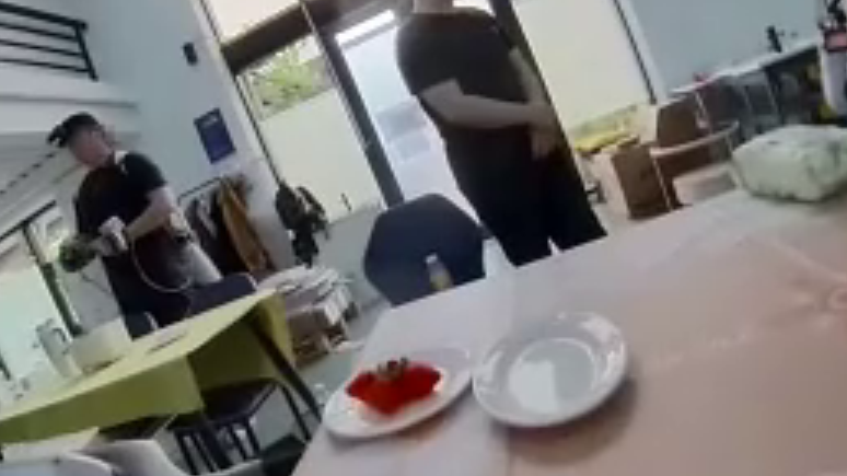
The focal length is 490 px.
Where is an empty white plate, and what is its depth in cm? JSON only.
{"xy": [553, 369], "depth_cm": 37.5}
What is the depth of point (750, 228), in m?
0.458
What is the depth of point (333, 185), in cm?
431.7
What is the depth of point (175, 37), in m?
4.179
